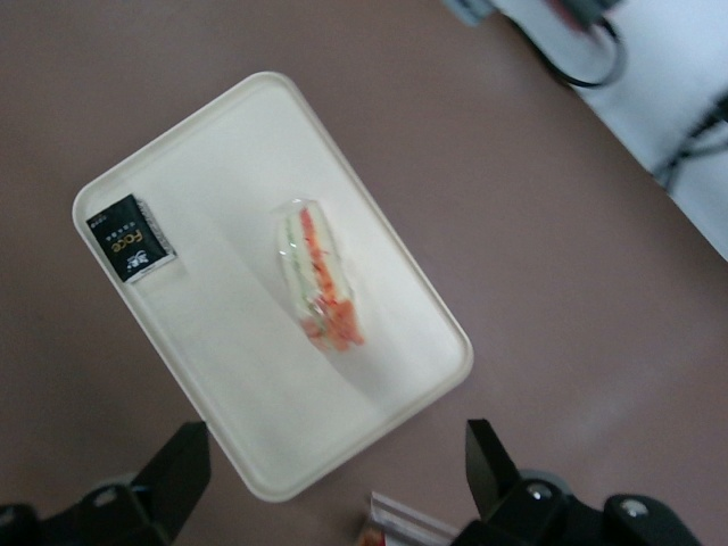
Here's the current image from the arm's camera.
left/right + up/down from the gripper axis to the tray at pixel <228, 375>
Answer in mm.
Left by 136mm; down by 88mm
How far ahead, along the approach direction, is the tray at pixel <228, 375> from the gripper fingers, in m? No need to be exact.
0.28m
